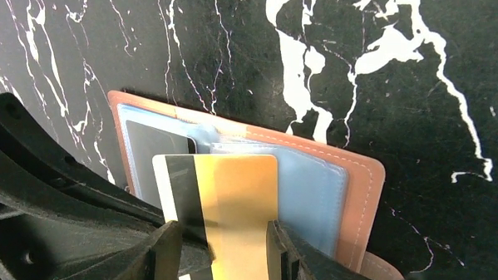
Query: The gripper must shift which way to line up with the card holder at pixel x=312, y=184, left or right?
Result: right
Query: how far sideways is the grey credit card at pixel x=147, y=140 from the tool tip
Measure in centimeters.
Result: left by 4.1
Query: How far forward, along the gripper's axis, is the grey credit card at pixel x=147, y=140 from the tips of the jaws? Measure in centimeters. Digits only.
Result: 4.9
